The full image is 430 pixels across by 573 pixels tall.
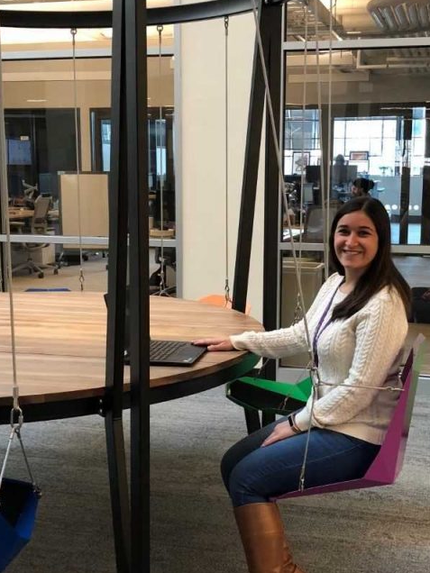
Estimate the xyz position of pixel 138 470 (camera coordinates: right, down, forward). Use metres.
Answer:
(-0.20, 0.47, 1.88)

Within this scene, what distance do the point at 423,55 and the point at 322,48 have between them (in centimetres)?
63

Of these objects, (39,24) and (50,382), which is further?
(39,24)

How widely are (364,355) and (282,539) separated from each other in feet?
1.94

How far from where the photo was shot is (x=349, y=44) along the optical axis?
4566 millimetres

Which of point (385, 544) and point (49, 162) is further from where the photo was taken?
point (49, 162)

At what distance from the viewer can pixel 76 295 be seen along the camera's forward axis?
3.63 meters

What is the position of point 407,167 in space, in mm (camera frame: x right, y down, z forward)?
(1225, -763, 4691)

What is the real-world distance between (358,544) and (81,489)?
122 centimetres

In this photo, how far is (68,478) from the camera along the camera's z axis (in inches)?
132

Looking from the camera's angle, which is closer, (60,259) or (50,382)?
(50,382)

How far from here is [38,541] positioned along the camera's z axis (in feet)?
9.14

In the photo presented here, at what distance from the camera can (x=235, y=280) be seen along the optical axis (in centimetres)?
354

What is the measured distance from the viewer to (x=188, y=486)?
3.29 m

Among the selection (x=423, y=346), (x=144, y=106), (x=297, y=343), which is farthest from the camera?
(x=297, y=343)

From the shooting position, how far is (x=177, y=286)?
504 centimetres

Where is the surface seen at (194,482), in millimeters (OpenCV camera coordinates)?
(-94, 885, 3329)

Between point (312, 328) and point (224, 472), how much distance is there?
57 cm

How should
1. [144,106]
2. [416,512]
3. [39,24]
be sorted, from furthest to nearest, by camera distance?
1. [39,24]
2. [416,512]
3. [144,106]

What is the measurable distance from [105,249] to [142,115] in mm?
3548

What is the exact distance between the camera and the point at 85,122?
517 centimetres

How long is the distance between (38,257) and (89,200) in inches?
24.2

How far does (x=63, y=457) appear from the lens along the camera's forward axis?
3.64 m
